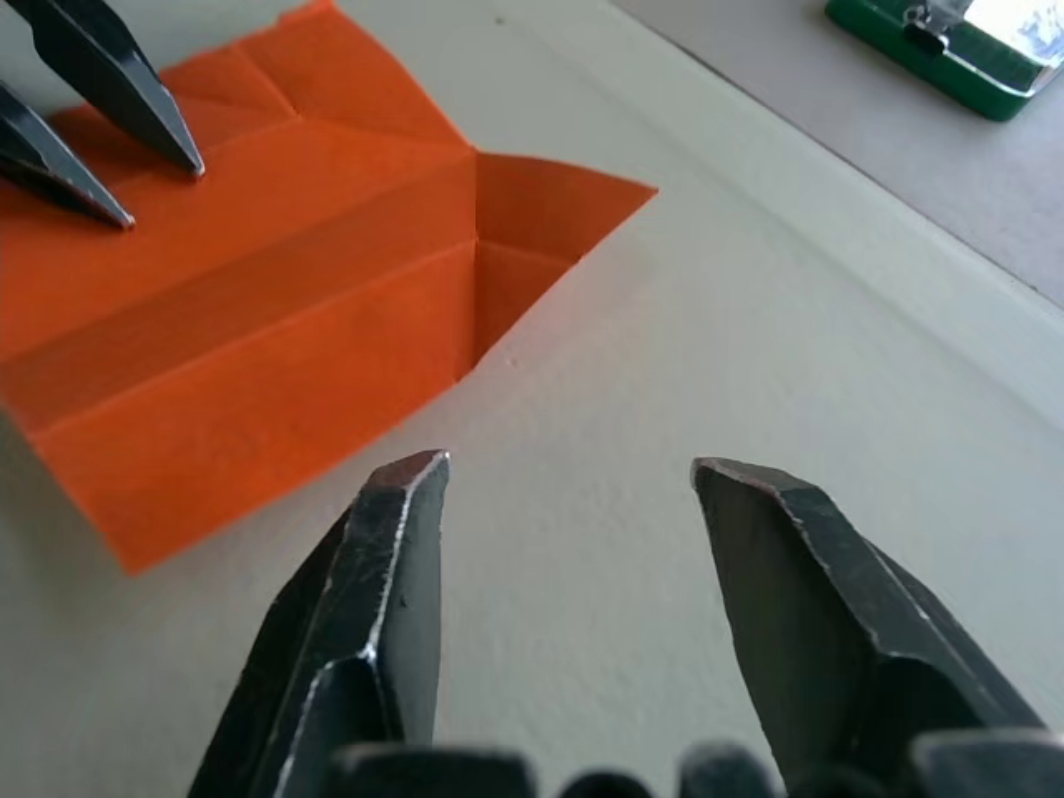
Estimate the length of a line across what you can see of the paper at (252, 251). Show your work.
True size ~ 14.1 cm
Opposite edges: (13, 418), (446, 118)
Size in pixels = sqrt((446 - 13)**2 + (418 - 118)**2) = 527 px
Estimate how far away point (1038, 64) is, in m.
0.264
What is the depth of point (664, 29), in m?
0.242
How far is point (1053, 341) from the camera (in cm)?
19.4
